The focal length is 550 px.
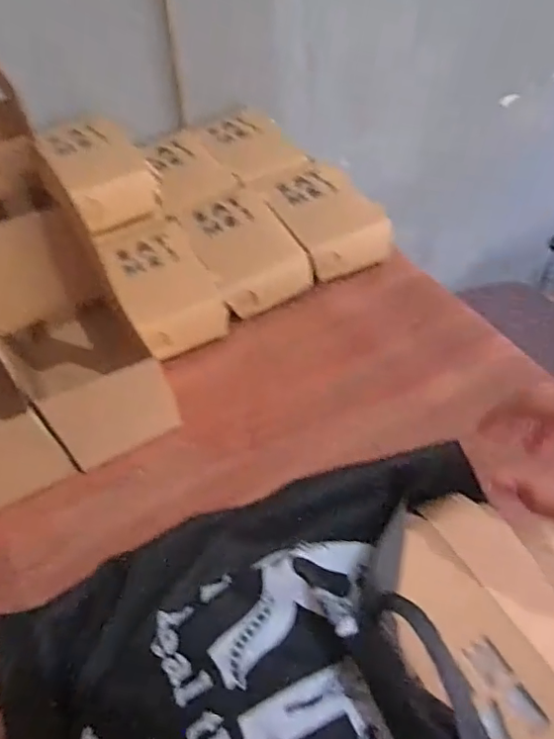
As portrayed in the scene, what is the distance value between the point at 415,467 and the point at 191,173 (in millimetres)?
459

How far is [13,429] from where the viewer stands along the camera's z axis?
1.498ft

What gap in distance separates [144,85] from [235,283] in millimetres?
369

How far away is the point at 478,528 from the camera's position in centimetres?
34.7

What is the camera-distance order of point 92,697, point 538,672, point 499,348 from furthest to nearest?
1. point 499,348
2. point 92,697
3. point 538,672

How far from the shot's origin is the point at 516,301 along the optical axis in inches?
40.68

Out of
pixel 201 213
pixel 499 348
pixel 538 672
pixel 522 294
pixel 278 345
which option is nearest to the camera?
pixel 538 672

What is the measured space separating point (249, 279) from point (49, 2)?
37.2 centimetres

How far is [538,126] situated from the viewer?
1120 mm

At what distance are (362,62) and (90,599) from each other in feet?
2.512

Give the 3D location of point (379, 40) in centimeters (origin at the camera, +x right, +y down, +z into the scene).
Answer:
(14.0, -44.2, 78.8)

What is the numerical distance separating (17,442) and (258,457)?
0.661 ft

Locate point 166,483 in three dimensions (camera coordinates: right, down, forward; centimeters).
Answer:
(-9.3, 9.8, 45.9)

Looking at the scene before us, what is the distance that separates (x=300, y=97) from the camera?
31.49 inches

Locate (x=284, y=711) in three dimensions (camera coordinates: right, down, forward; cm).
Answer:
(0.4, 17.6, 26.5)

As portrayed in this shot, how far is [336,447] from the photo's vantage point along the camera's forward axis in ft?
1.544

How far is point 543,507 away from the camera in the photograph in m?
0.247

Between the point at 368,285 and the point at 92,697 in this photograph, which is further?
the point at 368,285

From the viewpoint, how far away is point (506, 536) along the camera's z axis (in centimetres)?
34.4

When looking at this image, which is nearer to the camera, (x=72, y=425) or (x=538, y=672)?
(x=538, y=672)

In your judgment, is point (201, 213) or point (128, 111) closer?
point (201, 213)

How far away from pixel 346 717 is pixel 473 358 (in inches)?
12.74

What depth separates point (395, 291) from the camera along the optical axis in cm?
55.5
